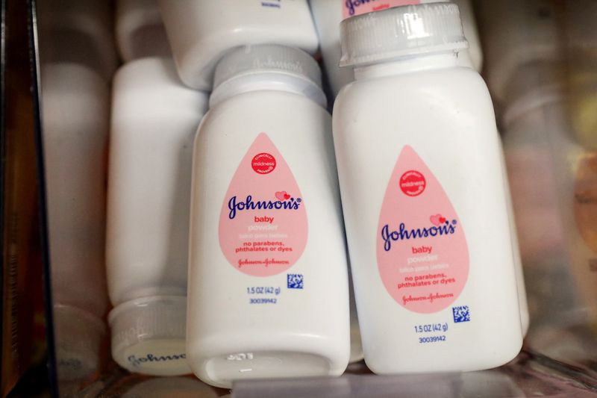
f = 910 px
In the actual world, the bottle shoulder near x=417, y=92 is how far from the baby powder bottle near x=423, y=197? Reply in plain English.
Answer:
1.3 in or so.
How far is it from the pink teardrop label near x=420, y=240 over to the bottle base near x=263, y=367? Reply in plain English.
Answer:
Looks like 2.5 in.
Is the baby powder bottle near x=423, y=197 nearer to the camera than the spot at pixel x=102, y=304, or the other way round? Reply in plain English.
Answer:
the baby powder bottle near x=423, y=197
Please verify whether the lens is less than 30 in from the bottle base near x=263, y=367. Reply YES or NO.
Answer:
YES
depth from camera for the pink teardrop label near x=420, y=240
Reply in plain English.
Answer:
It's about 10.9 in away.
